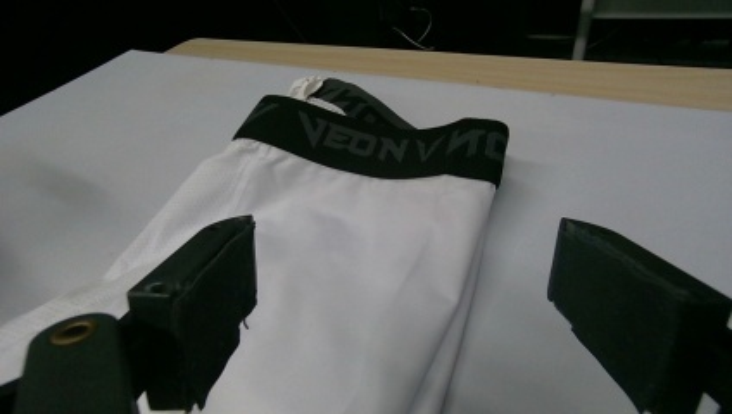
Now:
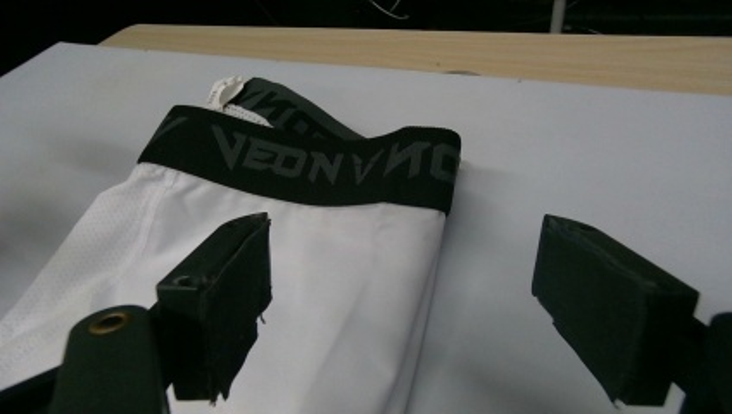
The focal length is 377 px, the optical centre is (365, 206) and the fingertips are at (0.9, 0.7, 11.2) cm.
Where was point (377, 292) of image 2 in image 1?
[440, 243]
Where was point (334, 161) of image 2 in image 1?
[400, 145]
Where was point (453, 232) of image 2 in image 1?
[498, 207]
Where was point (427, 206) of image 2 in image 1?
[482, 178]
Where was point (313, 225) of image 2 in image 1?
[382, 194]
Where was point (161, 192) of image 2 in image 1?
[255, 161]
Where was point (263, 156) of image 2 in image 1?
[340, 138]
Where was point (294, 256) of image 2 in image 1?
[366, 217]
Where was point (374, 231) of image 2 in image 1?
[437, 198]
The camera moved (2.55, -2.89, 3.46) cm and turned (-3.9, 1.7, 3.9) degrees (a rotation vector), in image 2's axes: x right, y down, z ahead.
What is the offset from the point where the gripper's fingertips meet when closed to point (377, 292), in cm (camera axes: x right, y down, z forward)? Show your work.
Same point in image 1: (440, 243)
Lens distortion: small
Corrected for the turn = (440, 243) rotated by (3.9, -1.7, -3.9) degrees = (430, 212)
Disparity in y = 212 - 292 = -80 px
Pixels from centre = 212 - 206 = 6 px
Depth = (focal length * move down - pixels from centre * move ahead) / disparity = (377 * (-2.89) - 6 * 3.46) / (-80) = (-1089.53 - 20.76) / (-80) = -1110.29 / (-80) = 13.9 cm
Right of the camera = (x - centre x) * depth / focal length = (377 - 365) * 13.9 / 377 = 0.4 cm
Down from the camera = (y - centre y) * depth / focal length = (292 - 206) * 13.9 / 377 = 3.2 cm
From the fingertips = (right, down, depth) - fingertips = (0.4, 3.2, 13.9) - (0.9, 0.7, 11.2) = (-0.5, 2.5, 2.7) cm
If I closed now, would that point be between the fingertips? no
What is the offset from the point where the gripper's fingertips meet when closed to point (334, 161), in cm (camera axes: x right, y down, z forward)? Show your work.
Same point in image 1: (400, 145)
Lens distortion: small
Corrected for the turn = (400, 145) rotated by (3.9, -1.7, -3.9) degrees = (384, 117)
Disparity in x = 384 - 334 = 50 px
Pixels from centre = 384 - 365 = 19 px
Depth = (focal length * move right - pixels from centre * move ahead) / disparity = (377 * 2.55 - 19 * 3.46) / 50 = (961.35 - 65.74) / 50 = 895.61 / 50 = 17.9 cm
Right of the camera = (x - centre x) * depth / focal length = (334 - 365) * 17.9 / 377 = -1.5 cm
Down from the camera = (y - centre y) * depth / focal length = (161 - 206) * 17.9 / 377 = -2.1 cm
From the fingertips = (right, down, depth) - fingertips = (-1.5, -2.1, 17.9) - (0.9, 0.7, 11.2) = (-2.4, -2.8, 6.7) cm
If I closed now, would that point be between the fingertips? no
